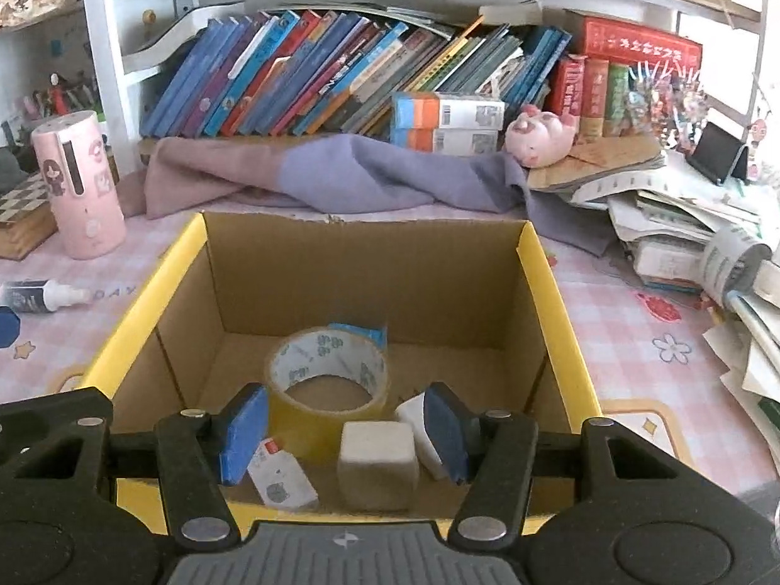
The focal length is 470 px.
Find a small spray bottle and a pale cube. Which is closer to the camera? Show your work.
Small spray bottle: at (44, 297), depth: about 40.8 cm
Pale cube: at (378, 463), depth: about 23.3 cm
Compare the depths: 23.3 < 40.8
Answer: pale cube
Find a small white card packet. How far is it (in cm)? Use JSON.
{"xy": [284, 476], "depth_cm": 26.8}
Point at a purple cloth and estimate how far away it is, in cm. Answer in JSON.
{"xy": [359, 177], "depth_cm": 56.6}
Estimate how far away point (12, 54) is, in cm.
75.4
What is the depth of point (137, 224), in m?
0.569
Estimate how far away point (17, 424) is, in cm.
10.3
